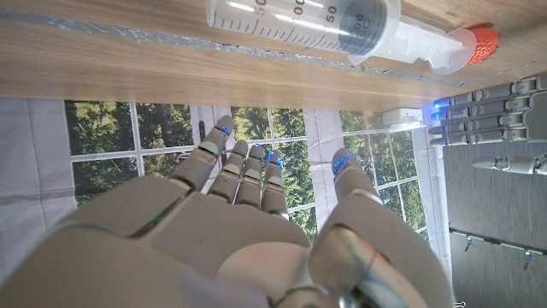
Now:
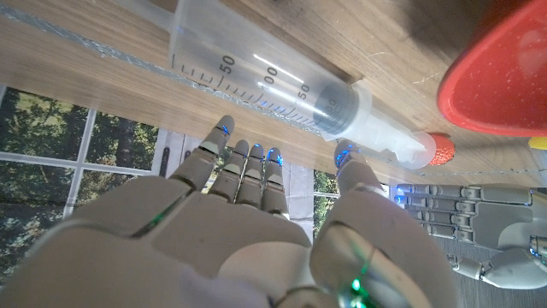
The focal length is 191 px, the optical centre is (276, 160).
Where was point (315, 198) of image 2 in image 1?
[345, 138]
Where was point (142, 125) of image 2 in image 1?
[175, 106]
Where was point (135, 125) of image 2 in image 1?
[169, 107]
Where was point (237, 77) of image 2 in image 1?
[270, 16]
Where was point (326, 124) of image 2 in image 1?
[354, 45]
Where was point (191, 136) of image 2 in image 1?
[219, 105]
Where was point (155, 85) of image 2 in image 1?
[183, 59]
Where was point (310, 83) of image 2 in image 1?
[336, 3]
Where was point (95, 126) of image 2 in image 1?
[138, 116]
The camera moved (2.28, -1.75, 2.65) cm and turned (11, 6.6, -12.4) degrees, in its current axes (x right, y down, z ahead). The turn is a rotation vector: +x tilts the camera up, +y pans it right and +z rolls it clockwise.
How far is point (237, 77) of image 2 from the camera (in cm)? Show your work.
Match in image 1: (270, 16)
Lens distortion: small, but non-square pixels can throw off triangulation
Estimated depth ≈ 12.8 cm
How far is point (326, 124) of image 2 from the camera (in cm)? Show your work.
Match in image 1: (354, 45)
Lens distortion: small, but non-square pixels can throw off triangulation
Estimated depth ≈ 17.4 cm
